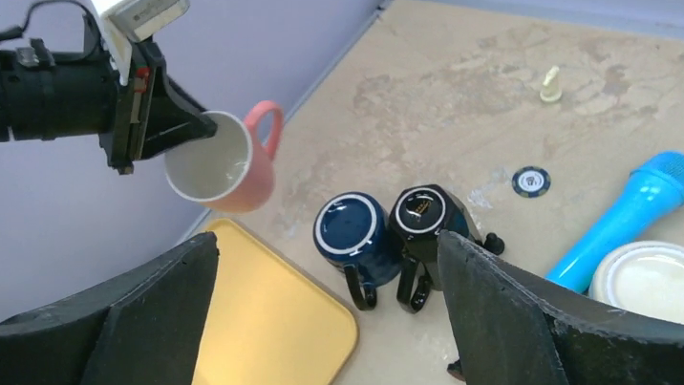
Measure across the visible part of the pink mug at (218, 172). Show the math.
True size ≈ 8.5 cm
Opposite edges: (213, 208), (227, 112)
Size in pixels = √((227 - 213)² + (208 - 112)²) = 97 px
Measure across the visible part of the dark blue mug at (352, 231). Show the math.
True size ≈ 11.1 cm
Opposite edges: (330, 199), (386, 282)
Size in pixels = √((386 - 330)² + (282 - 199)²) = 100 px
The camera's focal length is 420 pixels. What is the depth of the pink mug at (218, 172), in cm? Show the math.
Depth = focal length · true size / size in pixels = 420 · 8.5 / 97 = 36.8 cm
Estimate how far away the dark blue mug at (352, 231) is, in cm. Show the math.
Depth = focal length · true size / size in pixels = 420 · 11.1 / 100 = 46.6 cm
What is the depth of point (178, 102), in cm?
32.5
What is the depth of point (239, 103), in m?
0.696
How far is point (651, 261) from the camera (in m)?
0.308
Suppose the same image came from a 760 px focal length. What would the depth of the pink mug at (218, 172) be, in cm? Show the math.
Depth = focal length · true size / size in pixels = 760 · 8.5 / 97 = 66.6 cm
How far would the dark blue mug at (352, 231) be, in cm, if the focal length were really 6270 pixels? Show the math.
Depth = focal length · true size / size in pixels = 6270 · 11.1 / 100 = 696.0 cm
